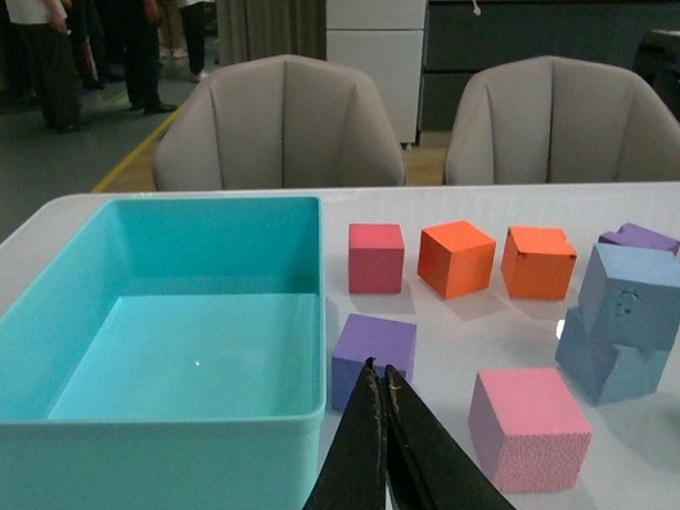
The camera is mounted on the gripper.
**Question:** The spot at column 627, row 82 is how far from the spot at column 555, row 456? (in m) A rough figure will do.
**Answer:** Approximately 0.91 m.

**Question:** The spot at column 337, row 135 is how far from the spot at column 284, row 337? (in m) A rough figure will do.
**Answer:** Approximately 0.60 m.

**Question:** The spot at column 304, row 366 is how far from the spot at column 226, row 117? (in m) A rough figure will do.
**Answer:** Approximately 0.69 m.

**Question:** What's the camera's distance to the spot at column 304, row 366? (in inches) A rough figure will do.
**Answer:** Around 19 in.

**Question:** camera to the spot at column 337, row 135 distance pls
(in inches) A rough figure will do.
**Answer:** About 40 in.

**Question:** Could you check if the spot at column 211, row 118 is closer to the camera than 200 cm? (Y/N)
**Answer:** Y

